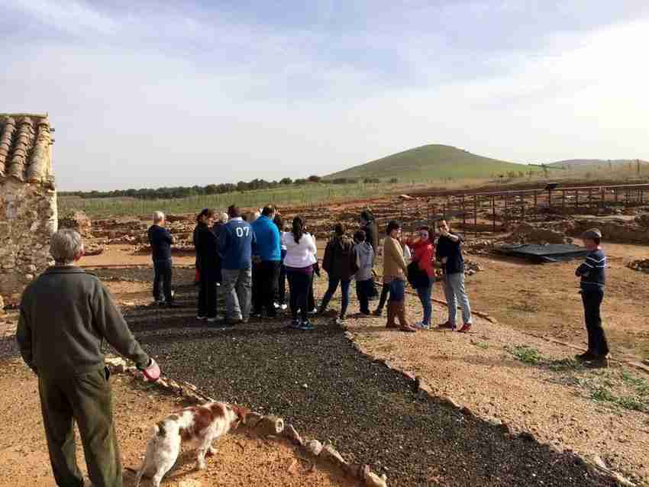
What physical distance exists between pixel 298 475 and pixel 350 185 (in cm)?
7005

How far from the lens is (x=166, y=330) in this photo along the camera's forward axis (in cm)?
793

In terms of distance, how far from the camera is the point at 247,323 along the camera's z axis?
8.18 m

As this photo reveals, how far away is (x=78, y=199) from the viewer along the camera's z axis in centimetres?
6450

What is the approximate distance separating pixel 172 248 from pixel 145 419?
15116 mm

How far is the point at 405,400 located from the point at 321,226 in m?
21.5

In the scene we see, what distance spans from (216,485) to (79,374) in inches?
54.4

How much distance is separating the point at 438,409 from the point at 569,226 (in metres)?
18.9

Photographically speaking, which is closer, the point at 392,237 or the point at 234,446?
the point at 234,446

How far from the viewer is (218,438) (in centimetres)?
445

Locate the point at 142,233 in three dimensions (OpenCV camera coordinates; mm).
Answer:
(-8579, -450, 24875)

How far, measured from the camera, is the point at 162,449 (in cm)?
360

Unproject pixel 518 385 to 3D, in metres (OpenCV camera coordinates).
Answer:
(2.18, 1.60, 5.94)

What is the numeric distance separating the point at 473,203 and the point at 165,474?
32143mm

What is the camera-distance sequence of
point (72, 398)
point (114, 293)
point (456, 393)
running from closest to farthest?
1. point (72, 398)
2. point (456, 393)
3. point (114, 293)

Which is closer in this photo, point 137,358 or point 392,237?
point 137,358

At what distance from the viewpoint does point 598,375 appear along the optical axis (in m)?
6.52

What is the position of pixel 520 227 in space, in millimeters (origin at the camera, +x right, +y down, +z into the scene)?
(7551, -633, 20359)

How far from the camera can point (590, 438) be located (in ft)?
15.4

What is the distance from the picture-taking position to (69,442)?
334 centimetres

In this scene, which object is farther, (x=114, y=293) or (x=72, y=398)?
(x=114, y=293)

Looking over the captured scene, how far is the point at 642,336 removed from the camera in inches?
361

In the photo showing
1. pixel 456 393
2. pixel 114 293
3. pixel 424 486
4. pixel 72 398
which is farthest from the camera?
pixel 114 293
